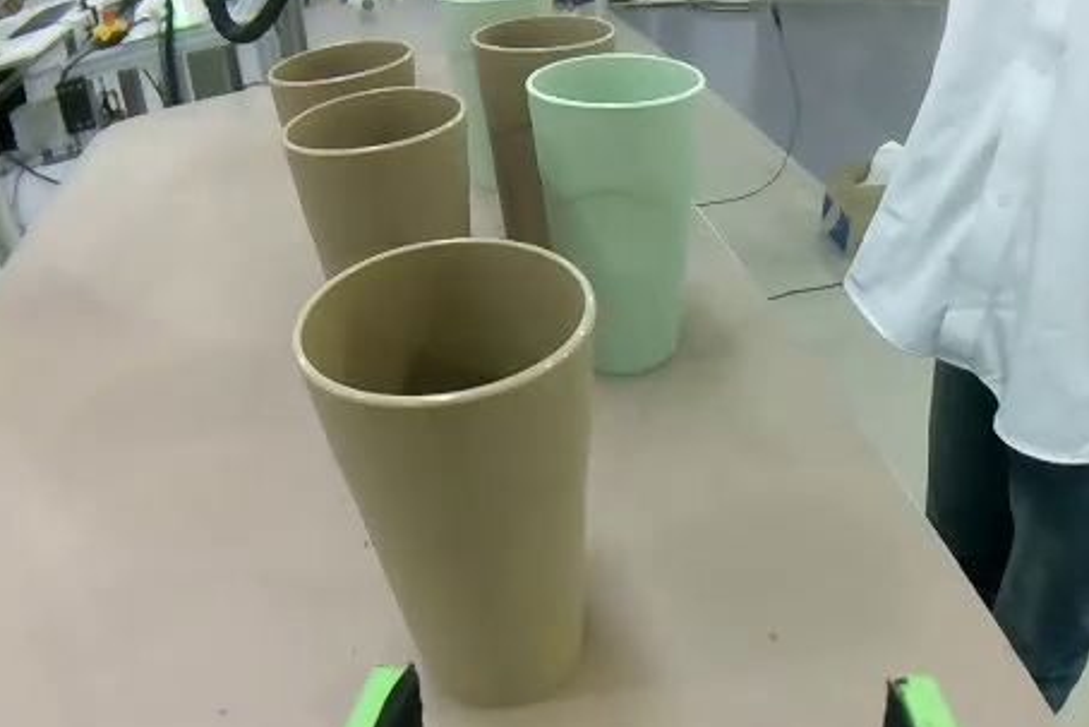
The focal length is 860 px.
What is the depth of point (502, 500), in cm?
24.1
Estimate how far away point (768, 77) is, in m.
3.70
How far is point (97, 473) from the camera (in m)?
0.43
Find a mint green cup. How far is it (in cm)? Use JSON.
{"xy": [612, 118], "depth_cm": 37.4}
